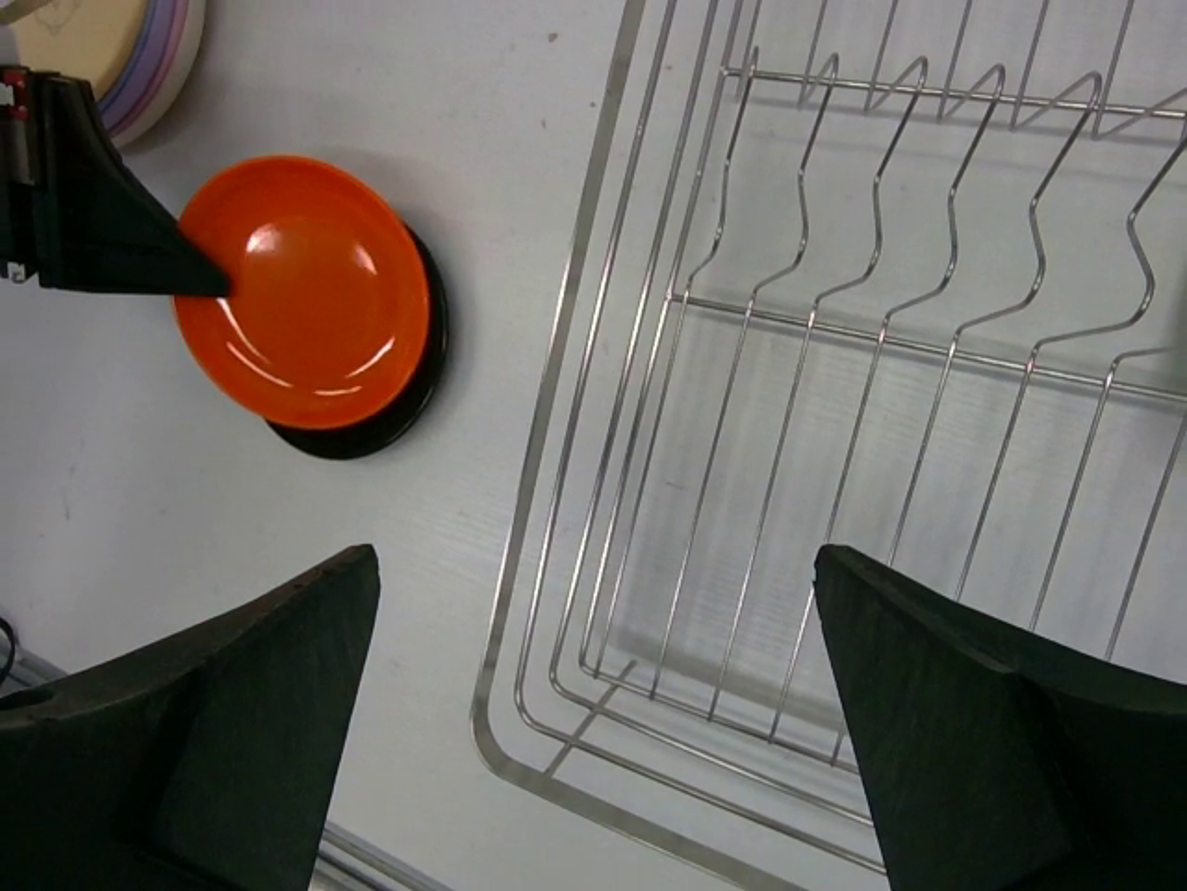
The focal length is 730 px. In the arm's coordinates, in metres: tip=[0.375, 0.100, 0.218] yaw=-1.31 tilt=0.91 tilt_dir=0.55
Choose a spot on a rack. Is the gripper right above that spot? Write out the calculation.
Rack: at (835, 372)
Spot straight below the gripper: (753, 503)
Gap right in the image ≈ 0.041 m
Gap up in the image ≈ 0.063 m
Image right, in the arm's axes = (cos(yaw), sin(yaw)) = (cos(-1.31), sin(-1.31)) = (0.258, -0.966)
Image up, in the arm's axes = (-sin(yaw), cos(yaw)) = (0.966, 0.258)
Move = gap right × image right + gap up × image up = 0.041 × (0.258, -0.966) + 0.063 × (0.966, 0.258) = (0.071, -0.023) m
Goal = tip + move = (0.375, 0.100) + (0.071, -0.023) = (0.446, 0.077) m
Distance to move = √(0.071² + (-0.023)²) = 0.075 m
Lined up (within 0.02 m)? 0.075 ≥ 0.02, so no
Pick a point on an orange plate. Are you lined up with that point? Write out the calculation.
Orange plate: at (306, 279)
Spot straight below the gripper: (753, 503)
Gap right in the image ≈ -0.247 m
Gap up in the image ≈ 0.128 m
Image right, in the arm's axes = (cos(yaw), sin(yaw)) = (cos(-1.31), sin(-1.31)) = (0.258, -0.966)
Image up, in the arm's axes = (-sin(yaw), cos(yaw)) = (0.966, 0.258)
Move = gap right × image right + gap up × image up = -0.247 × (0.258, -0.966) + 0.128 × (0.966, 0.258) = (0.060, 0.272) m
Goal = tip + move = (0.375, 0.100) + (0.060, 0.272) = (0.435, 0.372) m
Distance to move = √(0.060² + 0.272²) = 0.279 m
Lined up (within 0.02 m)? 0.279 ≥ 0.02, so no
